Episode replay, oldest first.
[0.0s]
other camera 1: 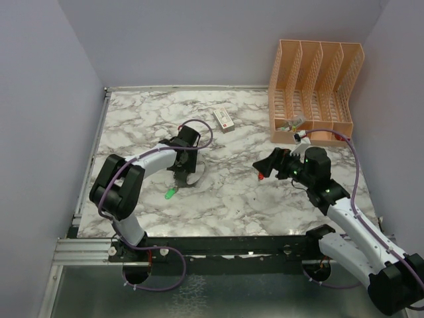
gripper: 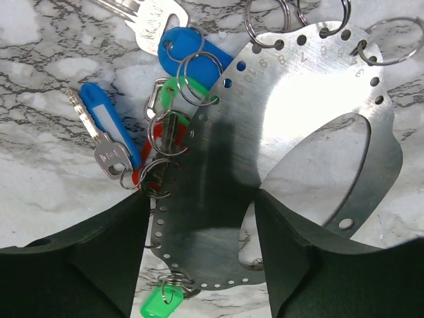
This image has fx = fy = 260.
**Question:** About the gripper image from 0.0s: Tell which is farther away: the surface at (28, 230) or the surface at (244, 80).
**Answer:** The surface at (28, 230) is farther.

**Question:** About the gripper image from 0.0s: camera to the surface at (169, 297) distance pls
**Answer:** Close to 18.9 centimeters.

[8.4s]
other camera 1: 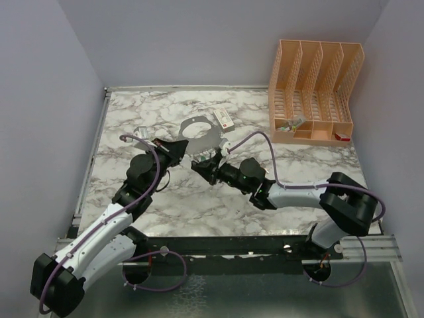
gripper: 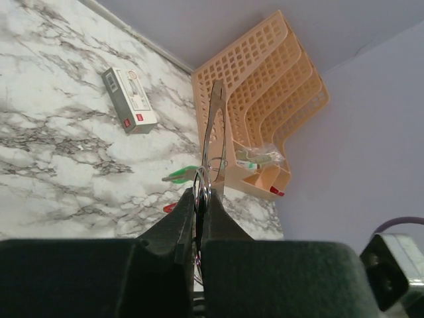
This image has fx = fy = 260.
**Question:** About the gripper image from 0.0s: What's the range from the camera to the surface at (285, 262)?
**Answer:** I'd say 8.7 centimeters.

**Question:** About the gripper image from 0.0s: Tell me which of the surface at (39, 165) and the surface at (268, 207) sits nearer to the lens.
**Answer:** Should be the surface at (268, 207).

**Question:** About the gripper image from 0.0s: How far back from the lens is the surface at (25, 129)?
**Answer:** Looks like 14.2 centimeters.

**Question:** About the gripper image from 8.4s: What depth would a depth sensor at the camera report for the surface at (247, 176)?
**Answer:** Looks like 60.2 centimeters.

